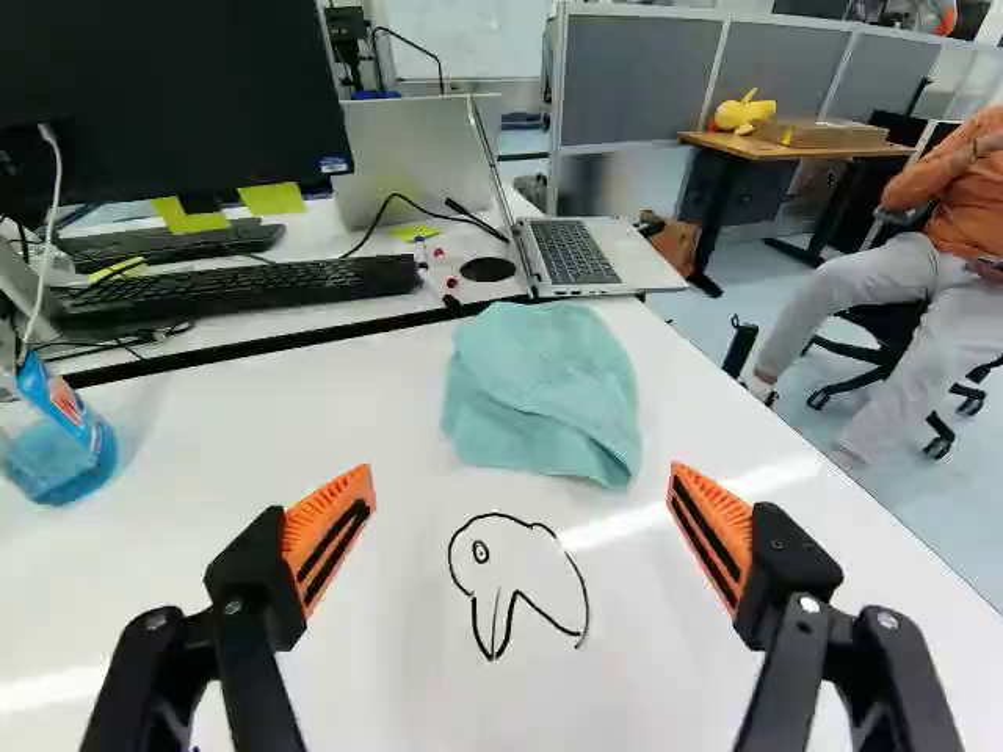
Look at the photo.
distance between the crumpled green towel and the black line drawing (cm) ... 16.7
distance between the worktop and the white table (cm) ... 3.6
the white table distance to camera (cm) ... 38.0
